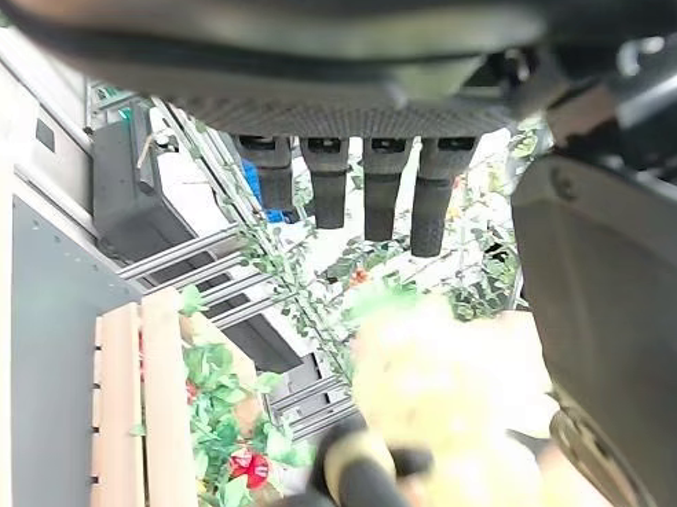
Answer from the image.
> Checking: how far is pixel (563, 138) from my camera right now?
About 6.2 cm.
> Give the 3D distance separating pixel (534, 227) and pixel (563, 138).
It's about 1.8 cm.
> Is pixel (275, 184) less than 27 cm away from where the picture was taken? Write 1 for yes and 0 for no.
1
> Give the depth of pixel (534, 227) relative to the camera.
About 7.4 cm.
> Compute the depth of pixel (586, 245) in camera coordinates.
Roughly 6.5 cm from the viewpoint.
